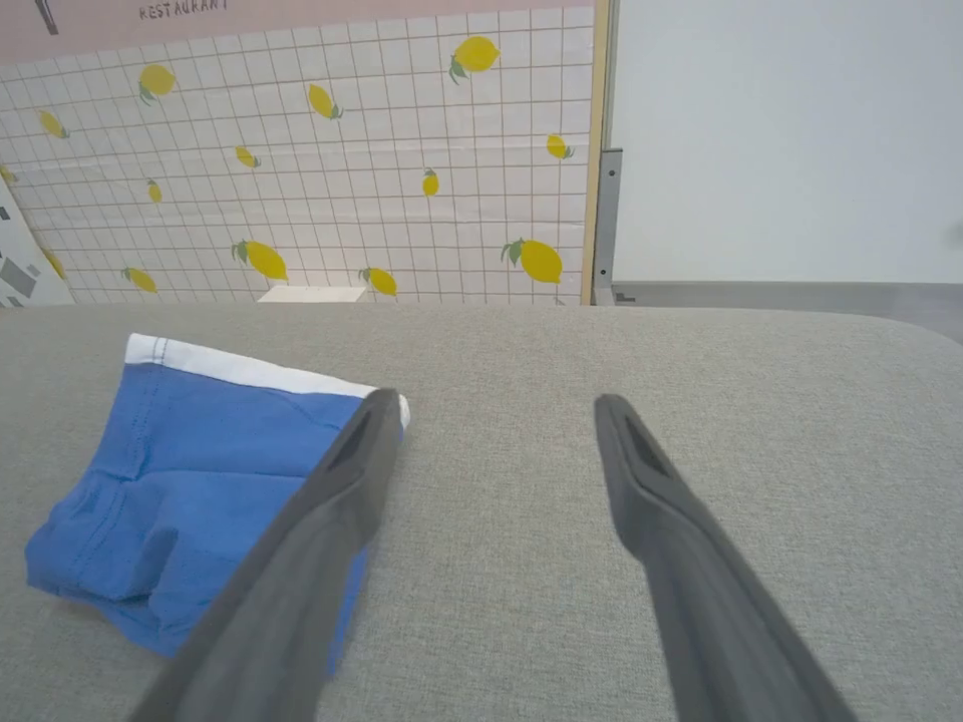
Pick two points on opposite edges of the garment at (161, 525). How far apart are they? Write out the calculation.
True span ≈ 14.4 cm
Edge pixels: (110, 620), (253, 359)
Span in the image = √((253 − 110)² + (620 − 359)²) = 298 px
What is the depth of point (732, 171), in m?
0.982
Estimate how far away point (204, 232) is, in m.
1.057
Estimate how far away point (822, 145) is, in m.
0.929
